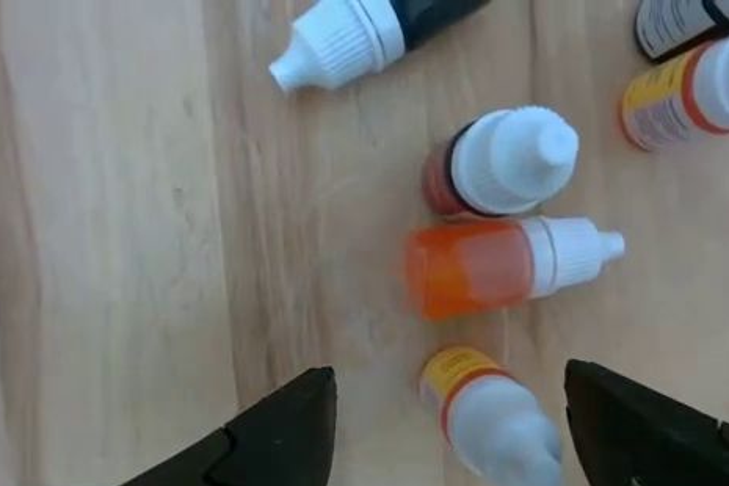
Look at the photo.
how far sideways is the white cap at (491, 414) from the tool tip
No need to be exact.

Relative to the jaws, the side-to-side position of the white cap at (491, 414) is 5 millimeters right.

